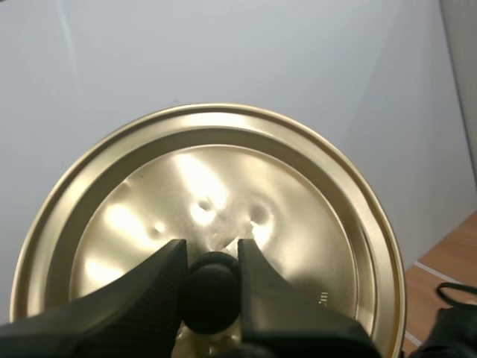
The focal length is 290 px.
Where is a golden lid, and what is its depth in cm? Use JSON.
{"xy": [298, 194], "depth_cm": 14.2}
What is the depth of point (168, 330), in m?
0.095
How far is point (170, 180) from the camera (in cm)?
14.0
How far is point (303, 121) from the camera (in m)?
0.509
